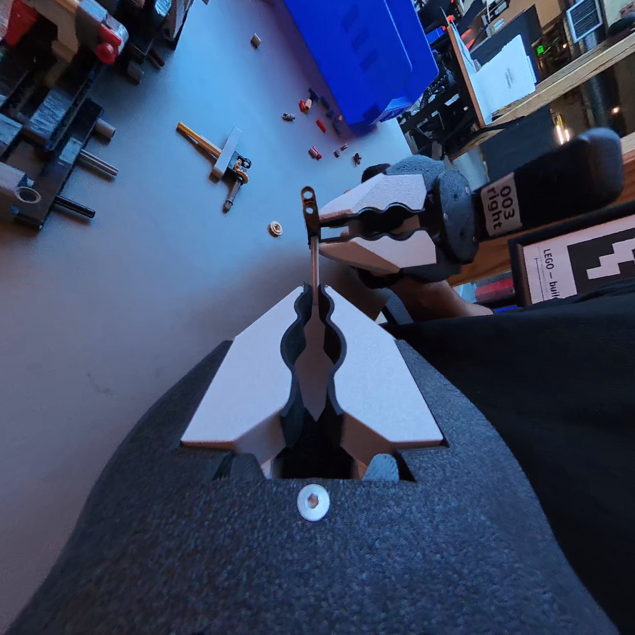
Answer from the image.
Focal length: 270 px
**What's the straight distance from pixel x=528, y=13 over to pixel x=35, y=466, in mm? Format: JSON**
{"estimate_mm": 6741}

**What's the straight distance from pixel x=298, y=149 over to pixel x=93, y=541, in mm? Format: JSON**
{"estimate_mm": 333}

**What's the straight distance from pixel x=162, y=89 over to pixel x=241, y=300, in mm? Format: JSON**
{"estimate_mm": 162}

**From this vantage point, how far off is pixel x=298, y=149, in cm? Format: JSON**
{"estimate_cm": 29.3}

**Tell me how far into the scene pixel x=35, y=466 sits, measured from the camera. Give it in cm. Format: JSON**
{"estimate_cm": 11.1}

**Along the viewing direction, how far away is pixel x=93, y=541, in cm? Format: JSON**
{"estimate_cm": 4.8}

